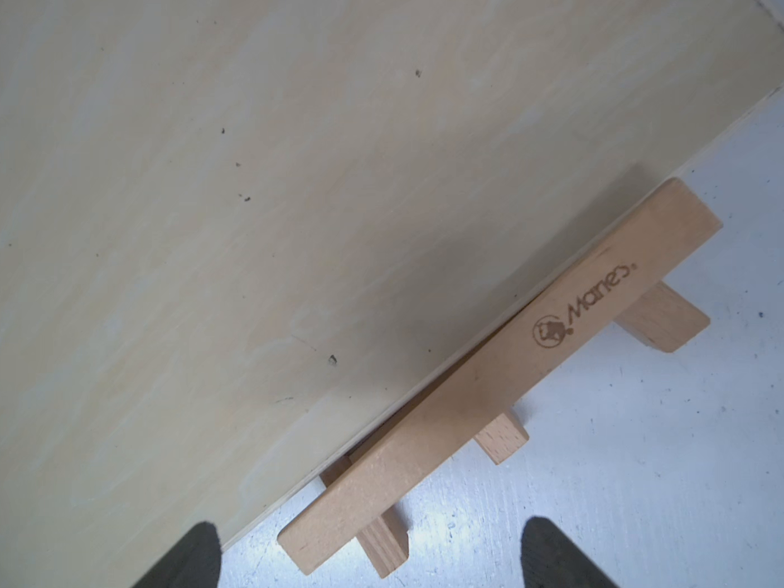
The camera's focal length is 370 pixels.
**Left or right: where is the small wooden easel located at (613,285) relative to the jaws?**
Right, judging by the image.

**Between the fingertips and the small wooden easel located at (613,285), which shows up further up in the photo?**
The small wooden easel located at (613,285) is further up in the photo.

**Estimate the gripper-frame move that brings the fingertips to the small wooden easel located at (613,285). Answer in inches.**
You'd move 3.2 inches to the right, 1.8 inches up and 2.0 inches forward.

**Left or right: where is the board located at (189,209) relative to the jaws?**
Left, judging by the image.

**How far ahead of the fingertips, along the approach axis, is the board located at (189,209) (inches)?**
It's 4.6 inches.

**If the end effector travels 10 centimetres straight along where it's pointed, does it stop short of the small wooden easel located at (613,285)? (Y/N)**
N

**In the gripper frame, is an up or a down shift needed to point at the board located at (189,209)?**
In the gripper's frame, pointing straight at the board located at (189,209) requires the gripper to move up.

